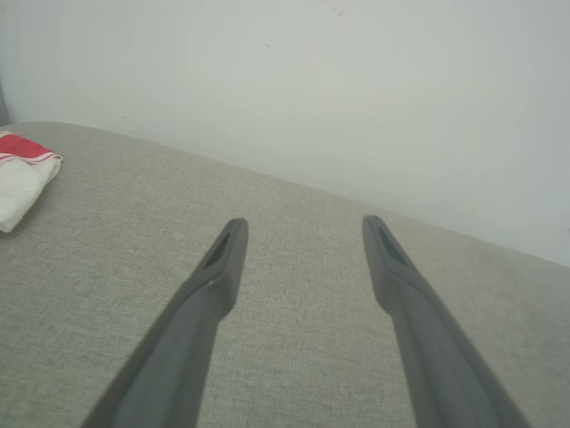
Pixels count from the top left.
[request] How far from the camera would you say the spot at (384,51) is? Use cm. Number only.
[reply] 51.4
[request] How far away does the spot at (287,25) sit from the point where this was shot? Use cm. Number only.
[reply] 51.7
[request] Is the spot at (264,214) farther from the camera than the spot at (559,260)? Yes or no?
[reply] no
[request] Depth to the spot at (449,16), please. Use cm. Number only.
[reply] 46.8
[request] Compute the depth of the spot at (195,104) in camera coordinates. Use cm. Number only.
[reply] 62.2
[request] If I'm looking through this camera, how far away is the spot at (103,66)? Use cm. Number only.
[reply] 60.6
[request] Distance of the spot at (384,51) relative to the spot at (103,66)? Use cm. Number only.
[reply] 55.8
